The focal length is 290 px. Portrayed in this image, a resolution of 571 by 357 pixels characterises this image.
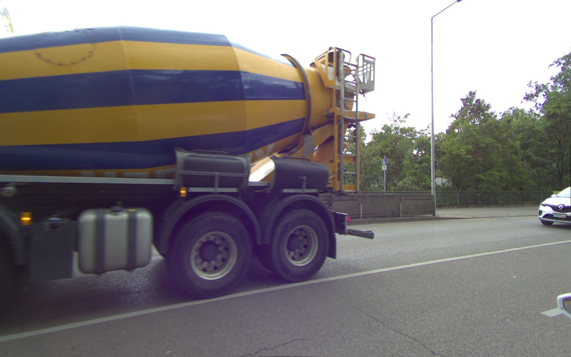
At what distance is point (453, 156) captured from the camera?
23514 mm

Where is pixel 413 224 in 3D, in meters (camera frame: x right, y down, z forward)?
(4.45, 1.48, 10.34)

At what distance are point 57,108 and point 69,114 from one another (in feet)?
0.41

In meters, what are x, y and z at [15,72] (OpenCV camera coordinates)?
(-2.92, -1.12, 3.14)

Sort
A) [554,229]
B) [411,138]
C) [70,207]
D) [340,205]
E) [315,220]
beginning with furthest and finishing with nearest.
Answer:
[411,138], [554,229], [340,205], [315,220], [70,207]

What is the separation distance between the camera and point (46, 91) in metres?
3.24

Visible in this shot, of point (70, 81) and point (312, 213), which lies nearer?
point (70, 81)

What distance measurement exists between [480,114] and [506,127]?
3178mm

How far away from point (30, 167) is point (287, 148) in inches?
123

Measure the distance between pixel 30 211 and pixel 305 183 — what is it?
11.5 ft

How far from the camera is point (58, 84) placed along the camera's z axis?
3.27 metres

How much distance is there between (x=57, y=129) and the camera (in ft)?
10.8

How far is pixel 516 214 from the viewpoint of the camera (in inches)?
536

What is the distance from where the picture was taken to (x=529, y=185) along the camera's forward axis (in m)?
27.2

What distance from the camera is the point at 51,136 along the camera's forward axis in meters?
3.72

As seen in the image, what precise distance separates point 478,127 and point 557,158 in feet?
35.0

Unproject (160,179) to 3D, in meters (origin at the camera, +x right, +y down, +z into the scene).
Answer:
(-1.58, -0.02, 3.63)

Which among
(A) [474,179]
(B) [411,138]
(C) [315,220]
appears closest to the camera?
(C) [315,220]

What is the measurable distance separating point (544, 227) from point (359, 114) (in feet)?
29.8

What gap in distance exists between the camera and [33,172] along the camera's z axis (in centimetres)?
297

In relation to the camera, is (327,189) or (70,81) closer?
(70,81)

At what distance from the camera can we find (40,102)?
3946 mm

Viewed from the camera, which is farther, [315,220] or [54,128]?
[315,220]
